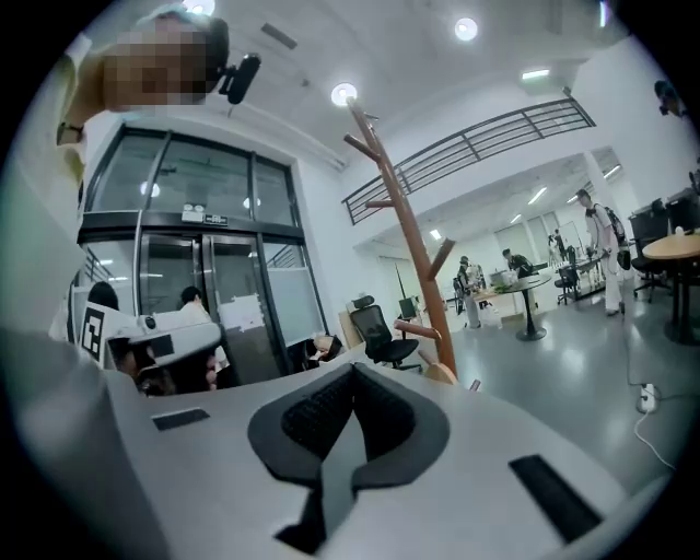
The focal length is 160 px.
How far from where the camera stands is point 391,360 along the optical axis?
1.792 metres

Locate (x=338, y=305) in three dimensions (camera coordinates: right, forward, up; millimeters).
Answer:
(-308, 3225, -452)

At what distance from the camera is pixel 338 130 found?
331.7cm

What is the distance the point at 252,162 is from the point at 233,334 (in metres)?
3.388

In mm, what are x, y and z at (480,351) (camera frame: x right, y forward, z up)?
(1927, 2049, -1049)

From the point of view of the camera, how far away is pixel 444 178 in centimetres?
280.0

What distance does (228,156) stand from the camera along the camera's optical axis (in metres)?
2.365

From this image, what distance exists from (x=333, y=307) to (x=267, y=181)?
3.136 m

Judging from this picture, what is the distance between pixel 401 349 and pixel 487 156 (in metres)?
3.832

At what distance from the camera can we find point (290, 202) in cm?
347.0

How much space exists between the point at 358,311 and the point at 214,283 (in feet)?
6.669

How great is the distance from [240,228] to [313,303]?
1880 millimetres

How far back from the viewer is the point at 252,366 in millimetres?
1941

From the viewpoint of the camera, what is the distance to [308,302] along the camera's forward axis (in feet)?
10.263

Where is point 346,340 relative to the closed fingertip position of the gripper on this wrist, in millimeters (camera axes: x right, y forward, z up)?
(-145, 2935, -1049)

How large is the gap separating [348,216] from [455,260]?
5301mm

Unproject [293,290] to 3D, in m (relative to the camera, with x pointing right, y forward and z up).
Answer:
(-1.110, 2.927, -0.139)

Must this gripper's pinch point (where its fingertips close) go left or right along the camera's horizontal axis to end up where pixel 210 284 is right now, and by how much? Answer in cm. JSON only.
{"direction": "left", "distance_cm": 189.1}

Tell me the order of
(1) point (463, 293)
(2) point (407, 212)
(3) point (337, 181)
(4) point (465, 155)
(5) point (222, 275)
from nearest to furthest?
(2) point (407, 212) → (5) point (222, 275) → (4) point (465, 155) → (1) point (463, 293) → (3) point (337, 181)

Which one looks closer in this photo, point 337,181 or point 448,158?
point 448,158

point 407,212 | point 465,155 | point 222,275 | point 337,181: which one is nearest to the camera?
point 407,212

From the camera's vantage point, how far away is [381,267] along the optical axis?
5.227 meters

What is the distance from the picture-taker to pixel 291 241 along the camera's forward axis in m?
3.190

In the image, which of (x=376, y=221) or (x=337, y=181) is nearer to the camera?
(x=376, y=221)

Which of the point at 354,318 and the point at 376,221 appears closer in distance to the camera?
the point at 354,318

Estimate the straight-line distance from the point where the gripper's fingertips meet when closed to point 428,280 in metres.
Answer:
0.261

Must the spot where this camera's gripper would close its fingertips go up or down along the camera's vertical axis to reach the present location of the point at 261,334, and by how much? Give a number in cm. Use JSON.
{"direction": "down", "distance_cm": 70.9}
